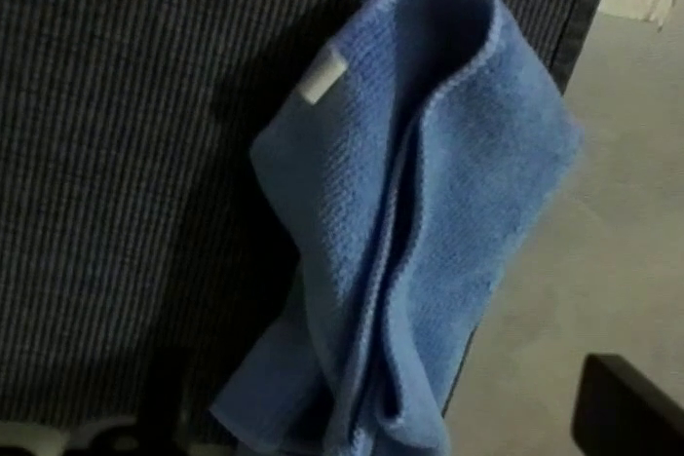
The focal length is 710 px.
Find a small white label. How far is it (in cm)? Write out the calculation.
Position in the image: (323, 75)
Opposite edges: (302, 96), (341, 56)
Size in the image = √((341 − 302)² + (96 − 56)²) = 56 px
Real size ≈ 1.5 cm
Depth = focal length × real size ÷ size in the image = 710 × 1.5 ÷ 56 = 19.0 cm
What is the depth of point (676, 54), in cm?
25.4
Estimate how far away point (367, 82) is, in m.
0.191
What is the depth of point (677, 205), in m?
0.277
